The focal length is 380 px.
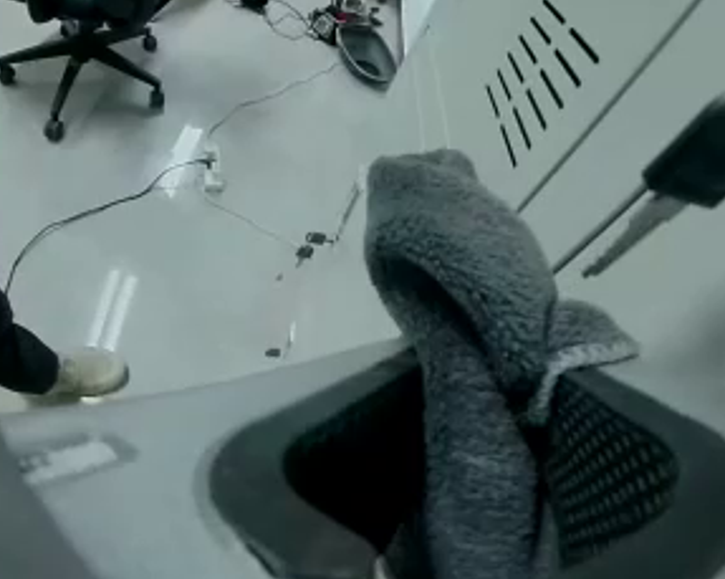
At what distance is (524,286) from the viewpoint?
0.277ft

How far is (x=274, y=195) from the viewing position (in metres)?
1.33

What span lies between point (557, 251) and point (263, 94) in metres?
1.73

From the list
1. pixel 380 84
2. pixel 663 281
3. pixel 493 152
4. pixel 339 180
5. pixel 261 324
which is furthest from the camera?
pixel 380 84

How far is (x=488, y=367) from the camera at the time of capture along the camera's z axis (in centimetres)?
9.1

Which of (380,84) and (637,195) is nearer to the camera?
(637,195)

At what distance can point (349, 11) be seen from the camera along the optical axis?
82.27 inches

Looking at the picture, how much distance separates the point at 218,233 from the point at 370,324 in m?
1.03

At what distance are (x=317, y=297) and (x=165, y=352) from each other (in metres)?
0.63

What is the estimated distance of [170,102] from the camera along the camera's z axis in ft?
4.54

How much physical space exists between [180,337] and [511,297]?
3.588ft

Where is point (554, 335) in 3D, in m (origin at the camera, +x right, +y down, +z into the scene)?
(0.043, 0.013, 0.084)

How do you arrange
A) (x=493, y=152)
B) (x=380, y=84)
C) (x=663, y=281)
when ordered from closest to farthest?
(x=663, y=281), (x=493, y=152), (x=380, y=84)

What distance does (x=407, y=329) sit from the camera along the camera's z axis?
104 millimetres

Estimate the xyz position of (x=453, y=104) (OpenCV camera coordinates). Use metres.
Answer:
(0.052, -0.110, 0.209)

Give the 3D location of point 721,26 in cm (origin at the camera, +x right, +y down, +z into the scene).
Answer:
(8.6, -5.9, 5.0)

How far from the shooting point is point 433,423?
96mm

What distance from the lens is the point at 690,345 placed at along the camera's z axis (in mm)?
68

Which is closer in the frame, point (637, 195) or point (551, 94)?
point (637, 195)

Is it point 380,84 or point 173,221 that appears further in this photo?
point 380,84

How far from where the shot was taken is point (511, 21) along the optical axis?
0.496 feet

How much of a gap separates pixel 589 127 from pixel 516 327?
71mm

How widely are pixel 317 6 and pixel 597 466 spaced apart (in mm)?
2777
